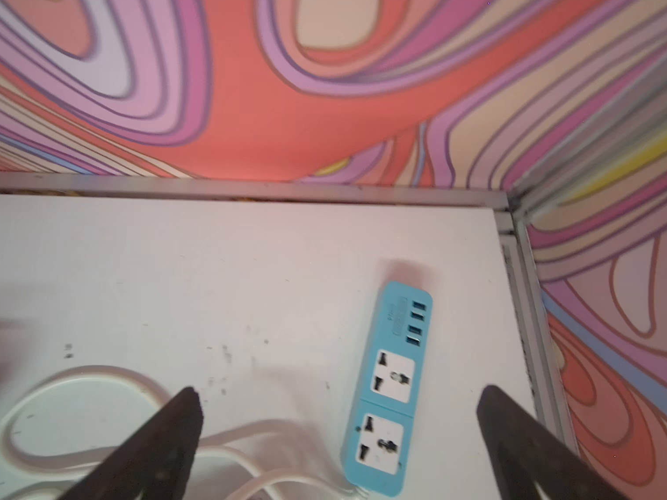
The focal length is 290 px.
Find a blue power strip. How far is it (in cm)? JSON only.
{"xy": [376, 446], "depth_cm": 24.4}
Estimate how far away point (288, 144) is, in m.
0.322
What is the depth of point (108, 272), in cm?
30.6
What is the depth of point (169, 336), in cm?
28.9
